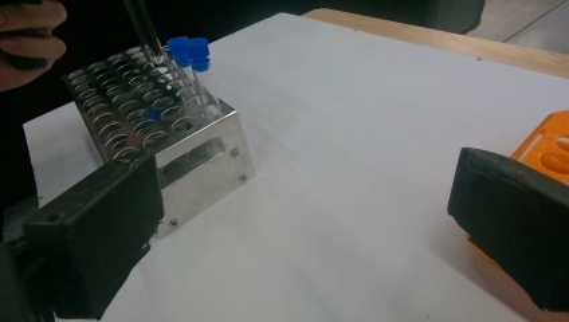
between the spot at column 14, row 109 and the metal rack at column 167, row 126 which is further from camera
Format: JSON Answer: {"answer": "spot at column 14, row 109"}
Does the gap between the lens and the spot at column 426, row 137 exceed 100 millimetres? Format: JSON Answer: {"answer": true}
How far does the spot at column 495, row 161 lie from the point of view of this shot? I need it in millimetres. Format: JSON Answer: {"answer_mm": 71}
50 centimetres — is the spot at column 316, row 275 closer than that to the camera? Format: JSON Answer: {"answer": true}
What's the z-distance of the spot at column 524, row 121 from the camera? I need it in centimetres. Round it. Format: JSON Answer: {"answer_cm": 27}
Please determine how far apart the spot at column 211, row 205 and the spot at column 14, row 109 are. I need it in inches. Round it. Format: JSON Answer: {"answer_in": 36}
